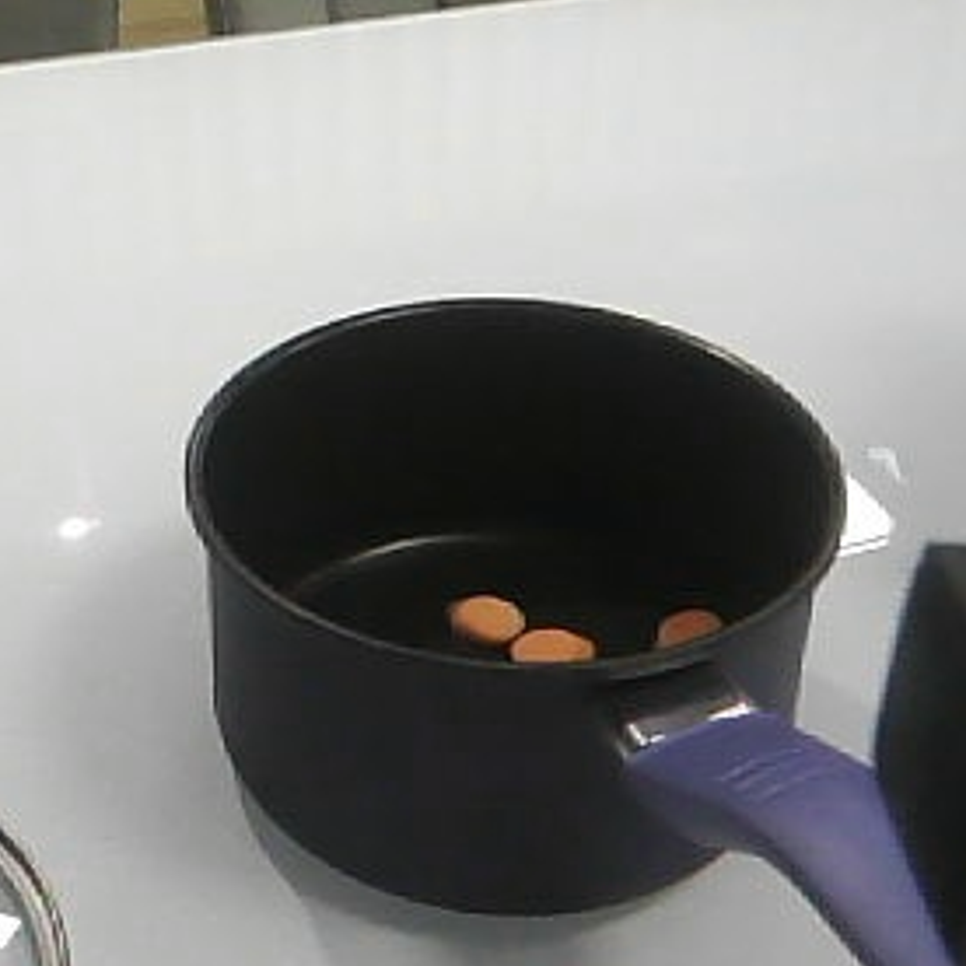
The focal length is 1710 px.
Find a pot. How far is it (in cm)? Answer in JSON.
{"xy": [579, 463], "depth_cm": 52.5}
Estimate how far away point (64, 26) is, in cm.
134.0
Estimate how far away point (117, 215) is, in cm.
77.9
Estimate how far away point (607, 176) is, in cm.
81.4
